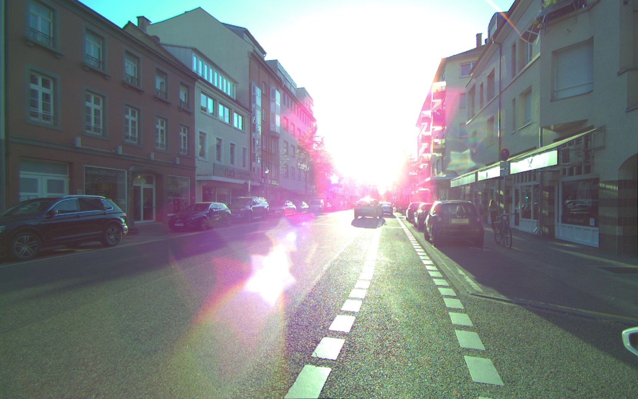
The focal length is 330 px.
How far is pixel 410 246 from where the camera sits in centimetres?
1073

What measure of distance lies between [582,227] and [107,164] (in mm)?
20460

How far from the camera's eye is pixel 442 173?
34211 millimetres

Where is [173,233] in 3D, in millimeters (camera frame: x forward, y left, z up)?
(13839, 6233, -1271)

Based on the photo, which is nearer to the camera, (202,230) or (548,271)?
(548,271)

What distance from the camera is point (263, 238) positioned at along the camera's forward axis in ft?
37.9

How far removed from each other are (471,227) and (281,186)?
31.4m

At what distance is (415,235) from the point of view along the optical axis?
539 inches

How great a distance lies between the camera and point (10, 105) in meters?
12.1

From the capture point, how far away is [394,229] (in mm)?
16165

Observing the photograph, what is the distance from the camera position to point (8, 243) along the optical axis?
8022 mm

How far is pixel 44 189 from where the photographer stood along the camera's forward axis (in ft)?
44.8

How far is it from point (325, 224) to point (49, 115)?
1309 cm

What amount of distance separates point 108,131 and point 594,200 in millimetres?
20332

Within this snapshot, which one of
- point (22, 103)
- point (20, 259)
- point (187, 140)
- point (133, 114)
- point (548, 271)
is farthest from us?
point (187, 140)

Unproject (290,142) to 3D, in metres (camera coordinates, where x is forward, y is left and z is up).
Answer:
(48.18, 4.48, 8.34)

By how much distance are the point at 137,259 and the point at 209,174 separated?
54.5 ft

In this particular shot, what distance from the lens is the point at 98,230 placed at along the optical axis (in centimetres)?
1049

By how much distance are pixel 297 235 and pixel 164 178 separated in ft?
40.4

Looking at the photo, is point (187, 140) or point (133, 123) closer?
point (133, 123)

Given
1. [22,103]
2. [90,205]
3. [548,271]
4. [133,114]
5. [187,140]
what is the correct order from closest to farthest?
[548,271]
[90,205]
[22,103]
[133,114]
[187,140]

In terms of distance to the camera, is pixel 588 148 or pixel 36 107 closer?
pixel 588 148

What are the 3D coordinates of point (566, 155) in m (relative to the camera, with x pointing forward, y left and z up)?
(10.86, -8.14, 1.50)
